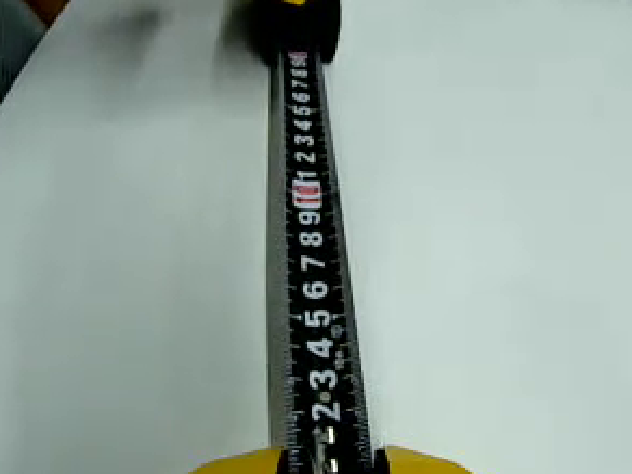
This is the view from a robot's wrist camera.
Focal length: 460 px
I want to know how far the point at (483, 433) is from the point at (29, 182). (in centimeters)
23.2 cm
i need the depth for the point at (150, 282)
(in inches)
6.7 in
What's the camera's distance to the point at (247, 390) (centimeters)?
14.8 cm
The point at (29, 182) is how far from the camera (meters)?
0.200 m
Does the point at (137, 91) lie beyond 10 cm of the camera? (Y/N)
Y
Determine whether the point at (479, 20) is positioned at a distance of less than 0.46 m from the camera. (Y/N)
Y
